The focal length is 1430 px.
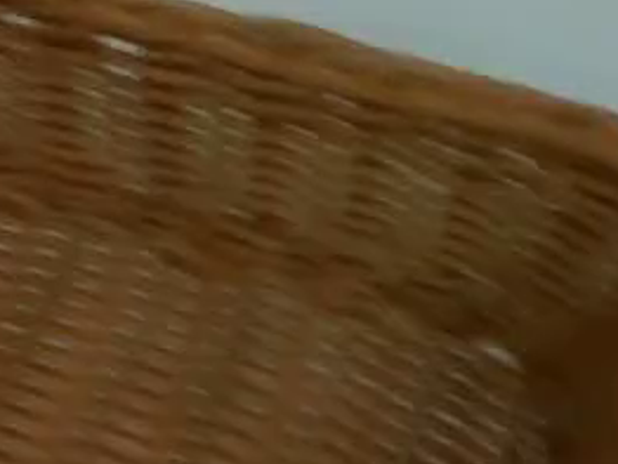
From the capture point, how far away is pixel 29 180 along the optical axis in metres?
0.546

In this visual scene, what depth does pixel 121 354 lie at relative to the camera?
512 mm

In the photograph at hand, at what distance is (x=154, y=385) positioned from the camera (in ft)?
1.657

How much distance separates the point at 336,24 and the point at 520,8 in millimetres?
77

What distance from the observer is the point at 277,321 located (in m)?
0.514

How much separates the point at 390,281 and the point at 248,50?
0.109m

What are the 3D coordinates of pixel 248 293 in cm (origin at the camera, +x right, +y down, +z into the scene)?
(-2.2, 2.2, 52.0)

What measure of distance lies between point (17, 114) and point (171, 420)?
121mm

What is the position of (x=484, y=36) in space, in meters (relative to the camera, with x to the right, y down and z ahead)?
(0.072, -0.081, 0.587)

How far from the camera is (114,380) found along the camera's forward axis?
508 mm

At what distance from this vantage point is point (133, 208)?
537mm

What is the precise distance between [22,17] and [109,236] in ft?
0.329

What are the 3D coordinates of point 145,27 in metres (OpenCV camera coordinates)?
(-0.050, -0.064, 0.452)

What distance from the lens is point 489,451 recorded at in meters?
0.483

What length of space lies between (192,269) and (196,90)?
87 mm

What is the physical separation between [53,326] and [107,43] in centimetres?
11.4

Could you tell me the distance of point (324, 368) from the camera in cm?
50.3

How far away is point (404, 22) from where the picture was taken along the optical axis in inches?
23.39
